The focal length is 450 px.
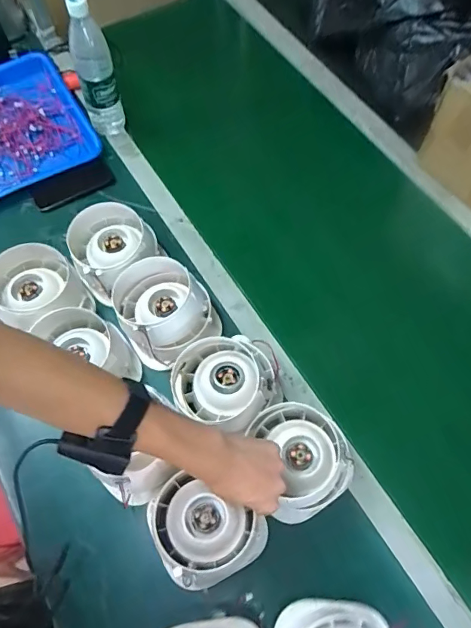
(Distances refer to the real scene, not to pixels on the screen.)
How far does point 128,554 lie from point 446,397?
0.86m

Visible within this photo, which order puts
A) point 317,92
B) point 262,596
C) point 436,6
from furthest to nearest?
point 317,92 → point 436,6 → point 262,596

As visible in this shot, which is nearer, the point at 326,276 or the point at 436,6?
the point at 436,6

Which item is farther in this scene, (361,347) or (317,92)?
(361,347)

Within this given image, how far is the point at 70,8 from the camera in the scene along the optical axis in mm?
705

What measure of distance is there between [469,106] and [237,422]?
0.59m

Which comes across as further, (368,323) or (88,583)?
(368,323)

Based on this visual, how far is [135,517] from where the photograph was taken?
579mm

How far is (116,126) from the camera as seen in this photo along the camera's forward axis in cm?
89.7

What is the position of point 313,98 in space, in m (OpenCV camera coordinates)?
(0.162, -0.442, 0.951)

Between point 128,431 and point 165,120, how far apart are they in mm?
1068

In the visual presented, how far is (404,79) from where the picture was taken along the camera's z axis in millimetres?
775

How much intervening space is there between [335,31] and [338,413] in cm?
87.6

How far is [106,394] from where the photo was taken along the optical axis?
0.38 metres

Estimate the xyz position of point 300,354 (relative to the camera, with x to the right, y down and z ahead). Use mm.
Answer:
(176, 110, 1202)

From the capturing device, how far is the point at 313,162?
3.311 feet

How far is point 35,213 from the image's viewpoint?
2.682ft

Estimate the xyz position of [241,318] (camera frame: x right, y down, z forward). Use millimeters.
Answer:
(10, 9, 728)

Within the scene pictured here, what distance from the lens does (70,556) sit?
1.812 ft

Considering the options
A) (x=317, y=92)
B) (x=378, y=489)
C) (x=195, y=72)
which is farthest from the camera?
(x=195, y=72)

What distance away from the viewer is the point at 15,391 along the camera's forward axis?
0.34 m

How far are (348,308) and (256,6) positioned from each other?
2.524ft

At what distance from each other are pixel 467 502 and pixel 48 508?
35.62 inches
